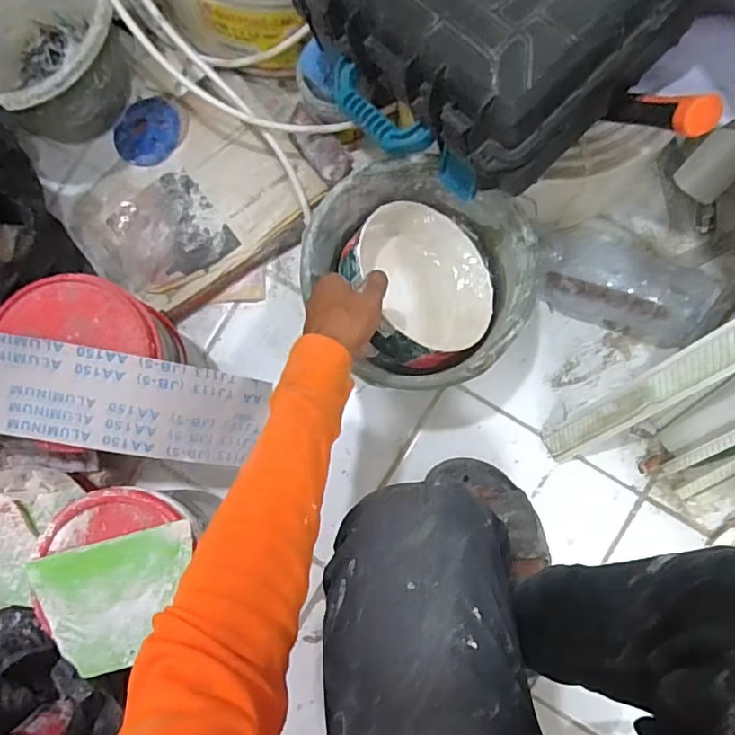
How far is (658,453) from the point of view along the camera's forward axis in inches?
28.12

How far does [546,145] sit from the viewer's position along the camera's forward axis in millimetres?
545

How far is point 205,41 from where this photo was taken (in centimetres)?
83.3

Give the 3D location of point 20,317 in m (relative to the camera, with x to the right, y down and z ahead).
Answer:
(-0.360, -0.045, 0.605)

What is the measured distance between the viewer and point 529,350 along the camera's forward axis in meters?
0.758

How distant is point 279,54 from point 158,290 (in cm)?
35.0

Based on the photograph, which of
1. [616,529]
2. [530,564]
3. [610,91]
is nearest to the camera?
[610,91]

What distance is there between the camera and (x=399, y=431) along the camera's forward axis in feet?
2.447

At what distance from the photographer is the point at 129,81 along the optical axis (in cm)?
85.8

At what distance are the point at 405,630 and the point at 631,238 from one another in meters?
0.630

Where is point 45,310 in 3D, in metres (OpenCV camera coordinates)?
(-0.335, -0.053, 0.608)

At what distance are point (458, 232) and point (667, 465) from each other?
40.3 centimetres

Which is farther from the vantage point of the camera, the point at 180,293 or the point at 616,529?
the point at 180,293

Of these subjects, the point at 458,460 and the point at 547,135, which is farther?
the point at 458,460

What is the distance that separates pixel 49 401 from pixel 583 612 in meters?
0.545

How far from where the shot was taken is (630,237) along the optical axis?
0.775 meters

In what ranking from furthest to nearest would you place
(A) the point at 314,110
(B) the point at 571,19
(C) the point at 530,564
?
(A) the point at 314,110, (C) the point at 530,564, (B) the point at 571,19

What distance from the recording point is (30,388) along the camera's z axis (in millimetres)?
570

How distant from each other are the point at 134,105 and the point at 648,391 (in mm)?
781

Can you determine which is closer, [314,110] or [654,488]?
[654,488]

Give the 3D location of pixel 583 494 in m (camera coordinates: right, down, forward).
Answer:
(0.289, 0.173, 0.712)

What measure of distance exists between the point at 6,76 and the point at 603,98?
790 mm

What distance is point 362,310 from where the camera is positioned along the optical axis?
508 mm
